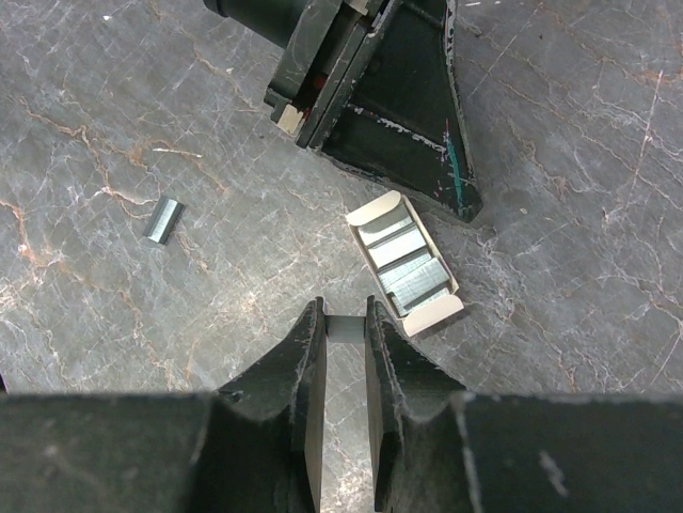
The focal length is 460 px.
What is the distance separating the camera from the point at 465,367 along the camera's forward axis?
0.22m

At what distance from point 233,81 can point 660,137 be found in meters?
0.23

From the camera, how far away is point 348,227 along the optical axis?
0.24m

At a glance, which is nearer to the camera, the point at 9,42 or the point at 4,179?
the point at 4,179

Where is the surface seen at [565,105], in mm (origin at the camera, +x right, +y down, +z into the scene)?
(114, -77, 231)

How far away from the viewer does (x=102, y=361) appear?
10.34 inches

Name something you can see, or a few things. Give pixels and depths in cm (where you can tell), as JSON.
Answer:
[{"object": "worktop", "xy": [597, 160], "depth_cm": 22.3}, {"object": "staples", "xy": [345, 330]}]

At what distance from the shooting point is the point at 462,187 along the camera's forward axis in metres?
0.20

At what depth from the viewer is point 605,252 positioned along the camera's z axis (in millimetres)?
214

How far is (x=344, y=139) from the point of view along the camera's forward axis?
0.615 feet

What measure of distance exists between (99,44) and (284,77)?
0.22m

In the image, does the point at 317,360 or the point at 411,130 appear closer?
the point at 317,360

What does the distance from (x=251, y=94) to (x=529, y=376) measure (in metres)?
0.22

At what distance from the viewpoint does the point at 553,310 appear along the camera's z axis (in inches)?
8.44

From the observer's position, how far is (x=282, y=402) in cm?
7.1

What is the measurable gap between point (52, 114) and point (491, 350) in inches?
12.12

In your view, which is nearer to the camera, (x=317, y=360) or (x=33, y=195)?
(x=317, y=360)

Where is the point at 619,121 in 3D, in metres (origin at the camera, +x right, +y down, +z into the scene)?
(0.138, -0.067, 0.224)
